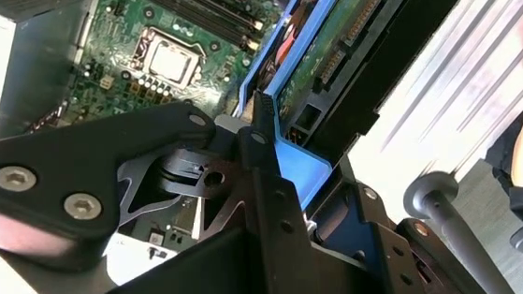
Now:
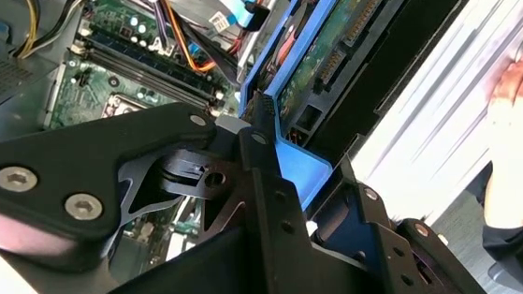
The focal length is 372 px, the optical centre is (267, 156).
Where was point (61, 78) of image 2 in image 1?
[94, 9]
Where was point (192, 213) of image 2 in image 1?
hidden
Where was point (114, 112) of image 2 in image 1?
[148, 48]
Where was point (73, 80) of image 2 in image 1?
[108, 9]
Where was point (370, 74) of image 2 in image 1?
moved
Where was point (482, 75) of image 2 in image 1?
[522, 14]
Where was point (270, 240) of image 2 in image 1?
on the gripper
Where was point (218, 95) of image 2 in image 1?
[257, 25]
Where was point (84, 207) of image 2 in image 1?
on the gripper
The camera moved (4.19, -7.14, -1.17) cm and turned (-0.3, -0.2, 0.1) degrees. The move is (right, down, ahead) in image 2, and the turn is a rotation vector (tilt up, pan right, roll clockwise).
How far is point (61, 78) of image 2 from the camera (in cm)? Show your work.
Same point in image 1: (94, 9)
Lens distortion: small
Corrected for the turn = (94, 9) rotated by (0.3, 0.2, -0.1) degrees = (95, 7)
Shift in y = 7 - 78 = -71 px
Pixels from centre = 7 - 156 = -149 px
Depth = (focal length * move down - pixels from centre * move ahead) / shift = (372 * (-7.14) - (-149) * (-1.17)) / (-71) = (-2656.08 - 174.33) / (-71) = -2830.41 / (-71) = 39.9 cm
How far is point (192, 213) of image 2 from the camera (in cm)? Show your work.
Same point in image 1: hidden, so can't triangulate
Depth by eye ≈ 47.2 cm
